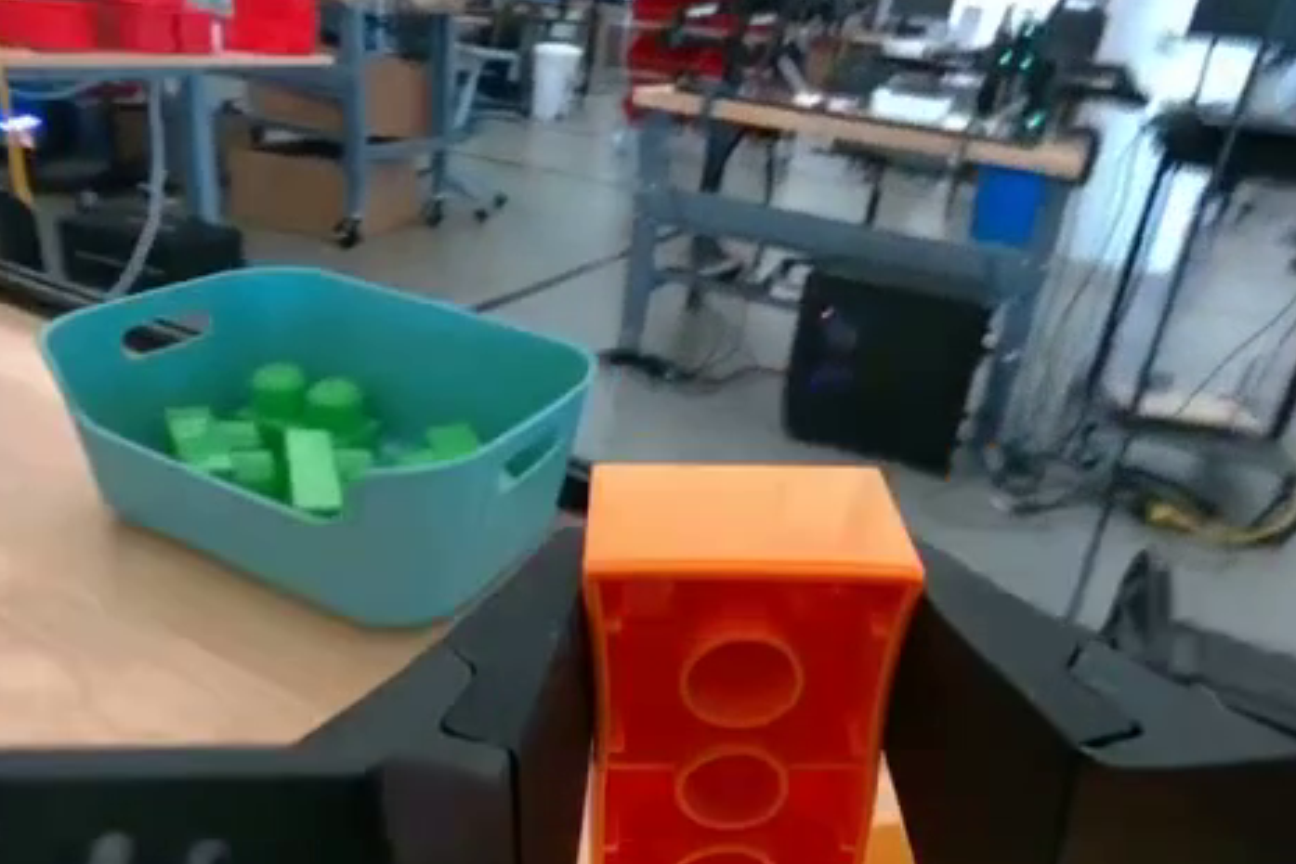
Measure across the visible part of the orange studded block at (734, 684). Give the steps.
True size ~ 2.9 cm
Edges: (595, 684), (890, 684)
Apparent size = 890 - 595 = 295 px
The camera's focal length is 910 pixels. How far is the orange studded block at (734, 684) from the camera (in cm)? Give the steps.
Depth = focal length * true size / apparent size = 910 * 2.9 / 295 = 8.9 cm
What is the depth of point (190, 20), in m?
2.561
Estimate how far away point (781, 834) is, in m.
0.094
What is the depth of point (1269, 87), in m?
2.105
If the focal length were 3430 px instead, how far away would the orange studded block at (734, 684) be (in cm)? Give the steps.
Depth = focal length * true size / apparent size = 3430 * 2.9 / 295 = 33.7 cm
